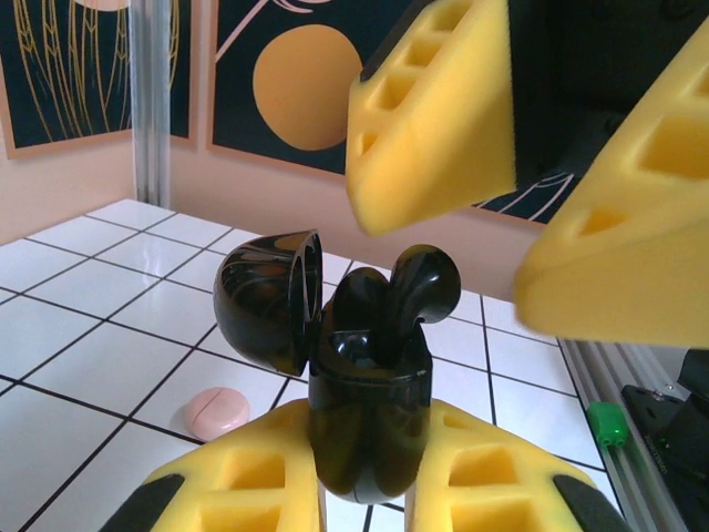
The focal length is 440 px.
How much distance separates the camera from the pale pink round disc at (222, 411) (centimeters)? Maybe 34.4 centimeters.
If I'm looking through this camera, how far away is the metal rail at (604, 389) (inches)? I'd estimate 20.1 inches.
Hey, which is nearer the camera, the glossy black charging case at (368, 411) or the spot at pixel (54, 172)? The nearer one is the glossy black charging case at (368, 411).
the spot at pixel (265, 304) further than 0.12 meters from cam nope
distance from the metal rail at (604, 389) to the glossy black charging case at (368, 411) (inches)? I'd say 21.3 inches.
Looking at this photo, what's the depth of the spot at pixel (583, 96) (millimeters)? Roughly 123 millimeters from the viewpoint.
